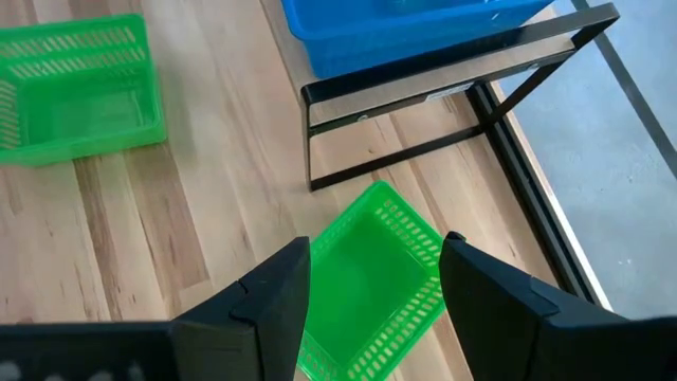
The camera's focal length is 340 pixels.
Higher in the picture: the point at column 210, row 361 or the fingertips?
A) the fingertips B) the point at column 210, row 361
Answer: A
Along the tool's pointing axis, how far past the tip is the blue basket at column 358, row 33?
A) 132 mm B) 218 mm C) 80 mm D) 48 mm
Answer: C
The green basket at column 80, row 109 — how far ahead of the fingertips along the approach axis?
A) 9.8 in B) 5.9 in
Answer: A
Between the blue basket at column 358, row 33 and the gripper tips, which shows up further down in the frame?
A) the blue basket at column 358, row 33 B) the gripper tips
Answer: B
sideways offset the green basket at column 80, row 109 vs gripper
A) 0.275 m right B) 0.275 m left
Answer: B
